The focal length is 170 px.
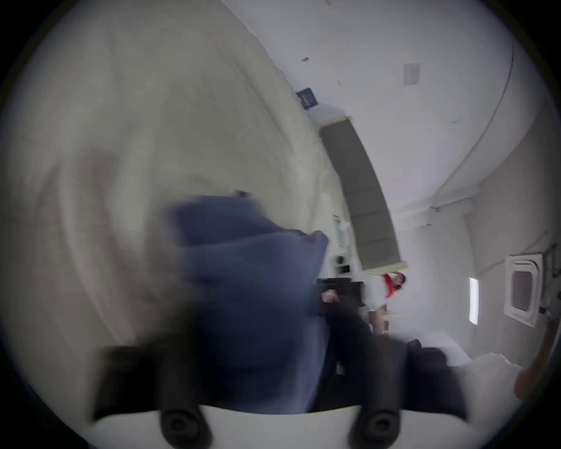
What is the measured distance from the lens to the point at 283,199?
0.173 meters

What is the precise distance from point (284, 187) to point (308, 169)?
0.115 meters

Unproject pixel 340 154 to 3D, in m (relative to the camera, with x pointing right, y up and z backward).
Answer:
(0.232, 0.275, -0.579)

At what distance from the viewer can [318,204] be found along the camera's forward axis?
28.3 cm

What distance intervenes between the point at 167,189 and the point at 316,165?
31.0 cm

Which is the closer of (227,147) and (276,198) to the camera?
(227,147)

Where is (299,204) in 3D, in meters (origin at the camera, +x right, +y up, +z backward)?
(0.024, 0.026, -0.209)

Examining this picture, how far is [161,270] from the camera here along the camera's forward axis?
59 mm

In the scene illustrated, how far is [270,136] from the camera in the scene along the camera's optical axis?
17.2 cm

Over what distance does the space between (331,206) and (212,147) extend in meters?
0.315

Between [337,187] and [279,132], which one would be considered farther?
[337,187]

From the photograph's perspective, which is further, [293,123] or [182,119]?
[293,123]

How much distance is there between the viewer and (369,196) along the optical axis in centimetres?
55.0

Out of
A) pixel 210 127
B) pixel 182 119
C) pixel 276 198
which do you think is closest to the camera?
pixel 182 119

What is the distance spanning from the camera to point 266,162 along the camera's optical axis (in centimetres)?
15.7

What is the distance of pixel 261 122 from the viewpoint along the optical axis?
0.163 metres

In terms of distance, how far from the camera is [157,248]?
6.0cm

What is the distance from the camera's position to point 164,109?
6.6cm

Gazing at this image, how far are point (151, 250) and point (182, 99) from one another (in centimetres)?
9.8

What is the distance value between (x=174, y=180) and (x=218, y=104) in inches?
3.31

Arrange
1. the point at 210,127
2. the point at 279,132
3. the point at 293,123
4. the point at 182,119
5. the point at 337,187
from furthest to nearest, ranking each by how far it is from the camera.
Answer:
the point at 337,187, the point at 293,123, the point at 279,132, the point at 210,127, the point at 182,119

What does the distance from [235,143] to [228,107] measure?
3.9 cm

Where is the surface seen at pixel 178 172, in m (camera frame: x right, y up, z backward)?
(-0.054, 0.028, -0.075)
